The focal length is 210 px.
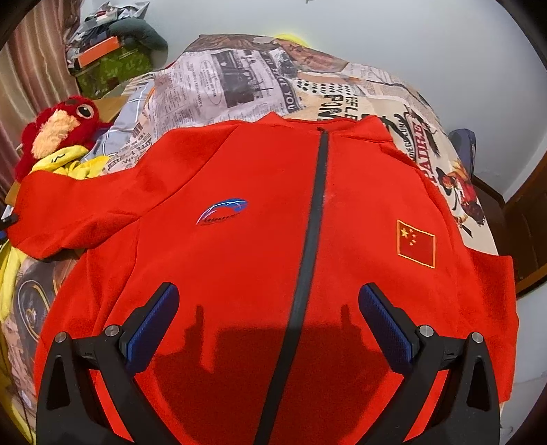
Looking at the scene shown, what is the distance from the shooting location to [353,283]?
153 millimetres

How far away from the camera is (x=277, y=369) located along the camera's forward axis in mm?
124

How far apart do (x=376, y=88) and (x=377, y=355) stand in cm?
48.3

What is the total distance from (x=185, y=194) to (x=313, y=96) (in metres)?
0.32

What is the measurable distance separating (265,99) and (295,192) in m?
0.27

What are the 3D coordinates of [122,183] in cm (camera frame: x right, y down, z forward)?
(-22.6, -6.0, 25.8)

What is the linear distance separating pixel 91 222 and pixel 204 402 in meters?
0.24

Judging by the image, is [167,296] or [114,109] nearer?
[167,296]

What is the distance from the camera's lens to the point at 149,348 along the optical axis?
0.227 feet

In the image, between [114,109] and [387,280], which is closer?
[387,280]

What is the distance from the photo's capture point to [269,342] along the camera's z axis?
0.13 m

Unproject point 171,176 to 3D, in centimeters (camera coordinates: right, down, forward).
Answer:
(-14.2, -6.5, 26.8)

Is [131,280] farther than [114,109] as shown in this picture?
No

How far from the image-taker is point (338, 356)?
0.13m

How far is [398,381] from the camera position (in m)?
0.11

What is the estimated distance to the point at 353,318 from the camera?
14.0cm

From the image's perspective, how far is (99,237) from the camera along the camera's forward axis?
206 mm

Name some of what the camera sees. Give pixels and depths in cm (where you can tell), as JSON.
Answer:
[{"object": "red plush toy", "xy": [62, 124]}, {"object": "red zip-up jacket", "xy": [239, 259], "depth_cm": 17.4}, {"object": "dark zipper", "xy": [308, 239], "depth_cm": 17.0}, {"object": "newspaper-print bedcover", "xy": [239, 79], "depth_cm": 35.2}]
